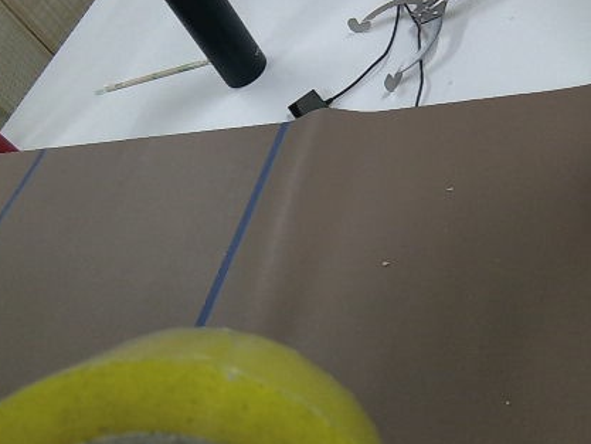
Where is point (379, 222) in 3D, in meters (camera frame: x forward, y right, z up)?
(0.530, 0.068, 0.000)

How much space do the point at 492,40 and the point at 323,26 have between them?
275mm

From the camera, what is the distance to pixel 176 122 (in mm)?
974

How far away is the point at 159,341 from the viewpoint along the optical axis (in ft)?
0.506

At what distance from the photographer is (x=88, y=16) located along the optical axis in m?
1.394

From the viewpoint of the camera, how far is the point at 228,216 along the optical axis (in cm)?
62.7

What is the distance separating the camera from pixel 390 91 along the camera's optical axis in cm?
78.7

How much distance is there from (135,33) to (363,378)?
0.971 metres

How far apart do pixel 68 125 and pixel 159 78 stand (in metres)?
0.186

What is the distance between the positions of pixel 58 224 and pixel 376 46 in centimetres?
45.4

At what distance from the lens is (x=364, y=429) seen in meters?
0.149

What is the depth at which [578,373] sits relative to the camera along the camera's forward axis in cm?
38.3

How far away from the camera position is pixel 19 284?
729 millimetres

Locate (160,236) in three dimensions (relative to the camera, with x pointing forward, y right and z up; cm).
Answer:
(66.0, -13.4, -1.4)

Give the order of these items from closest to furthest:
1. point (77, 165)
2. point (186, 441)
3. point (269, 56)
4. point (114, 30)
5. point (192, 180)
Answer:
point (186, 441), point (192, 180), point (77, 165), point (269, 56), point (114, 30)

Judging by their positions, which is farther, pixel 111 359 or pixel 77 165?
pixel 77 165

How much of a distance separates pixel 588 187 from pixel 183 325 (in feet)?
1.126

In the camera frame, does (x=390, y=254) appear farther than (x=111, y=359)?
Yes

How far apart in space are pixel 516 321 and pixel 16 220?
0.631m

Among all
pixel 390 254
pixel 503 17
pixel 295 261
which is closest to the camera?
pixel 390 254

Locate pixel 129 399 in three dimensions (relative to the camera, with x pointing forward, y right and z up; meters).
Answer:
(0.121, -0.030, -0.033)

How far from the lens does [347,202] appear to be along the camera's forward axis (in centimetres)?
56.2
